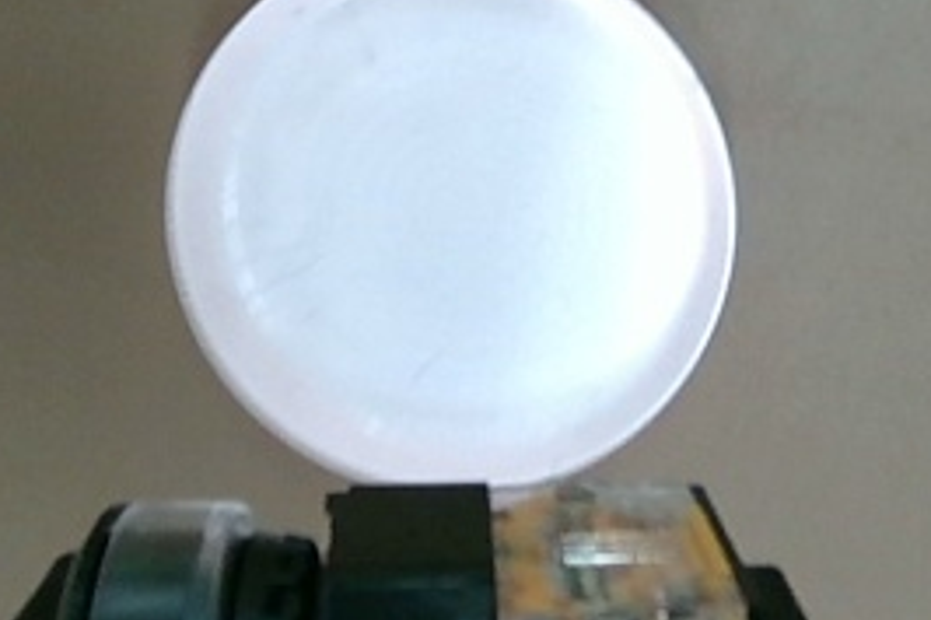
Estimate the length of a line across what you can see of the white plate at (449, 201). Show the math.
Actual size ≈ 18.6 cm
Edges: (169, 210), (733, 210)
Size in the image = 733 - 169 = 564 px
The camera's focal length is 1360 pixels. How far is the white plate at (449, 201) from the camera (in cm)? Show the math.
Depth = focal length · actual size / size in the image = 1360 · 18.6 / 564 = 44.9 cm
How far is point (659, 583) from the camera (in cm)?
13.5
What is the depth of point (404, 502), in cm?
14.6
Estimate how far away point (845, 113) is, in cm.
44.0
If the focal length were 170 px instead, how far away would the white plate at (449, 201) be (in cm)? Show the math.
Depth = focal length · actual size / size in the image = 170 · 18.6 / 564 = 5.6 cm
